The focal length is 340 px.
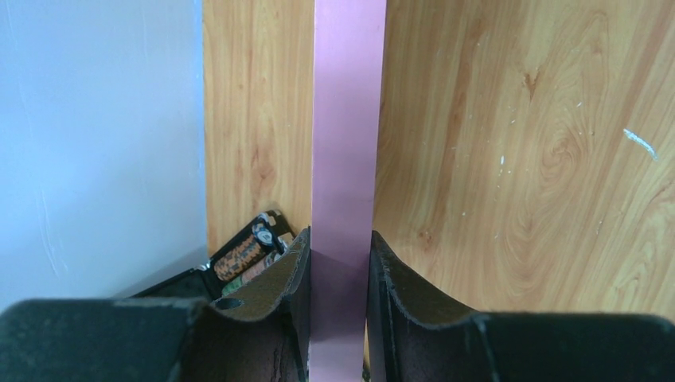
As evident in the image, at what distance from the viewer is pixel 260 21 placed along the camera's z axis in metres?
0.486

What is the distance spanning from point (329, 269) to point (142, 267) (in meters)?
0.589

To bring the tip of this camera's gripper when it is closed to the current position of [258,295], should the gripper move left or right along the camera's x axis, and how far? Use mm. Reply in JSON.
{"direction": "left", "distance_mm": 18}

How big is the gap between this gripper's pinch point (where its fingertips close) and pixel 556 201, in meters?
0.267

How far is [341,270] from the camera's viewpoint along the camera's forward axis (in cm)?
12.0

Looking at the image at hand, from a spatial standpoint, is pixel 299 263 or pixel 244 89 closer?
pixel 299 263

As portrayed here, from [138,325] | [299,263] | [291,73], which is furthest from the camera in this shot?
[291,73]

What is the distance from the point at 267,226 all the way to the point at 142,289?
28.2 centimetres

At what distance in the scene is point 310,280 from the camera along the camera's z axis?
0.111 metres

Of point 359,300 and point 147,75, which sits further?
point 147,75

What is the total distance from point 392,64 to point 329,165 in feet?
1.034

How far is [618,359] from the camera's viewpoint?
0.032 m

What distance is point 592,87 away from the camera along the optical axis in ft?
0.951

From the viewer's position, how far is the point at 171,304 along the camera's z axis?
0.113 ft

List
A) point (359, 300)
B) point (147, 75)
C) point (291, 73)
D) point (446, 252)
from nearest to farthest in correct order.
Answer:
point (359, 300) < point (446, 252) < point (291, 73) < point (147, 75)

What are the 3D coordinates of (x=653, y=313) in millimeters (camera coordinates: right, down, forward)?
(271, 104, 298)

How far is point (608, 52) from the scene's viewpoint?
279mm

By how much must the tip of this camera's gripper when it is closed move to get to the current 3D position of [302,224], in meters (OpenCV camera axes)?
(-0.061, 0.027, 0.370)

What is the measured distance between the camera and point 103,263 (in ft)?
1.753

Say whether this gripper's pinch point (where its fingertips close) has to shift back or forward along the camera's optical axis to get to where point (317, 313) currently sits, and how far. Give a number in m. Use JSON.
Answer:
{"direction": "back", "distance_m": 0.027}

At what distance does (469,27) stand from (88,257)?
0.599 m

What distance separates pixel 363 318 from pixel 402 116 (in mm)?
307

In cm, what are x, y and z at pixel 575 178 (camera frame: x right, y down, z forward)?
(21.1, -1.4, 31.0)

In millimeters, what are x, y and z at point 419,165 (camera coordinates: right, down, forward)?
(86, -33, 395)

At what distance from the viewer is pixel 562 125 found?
30.8 cm

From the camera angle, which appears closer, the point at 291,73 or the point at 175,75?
the point at 291,73

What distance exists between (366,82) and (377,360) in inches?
3.29
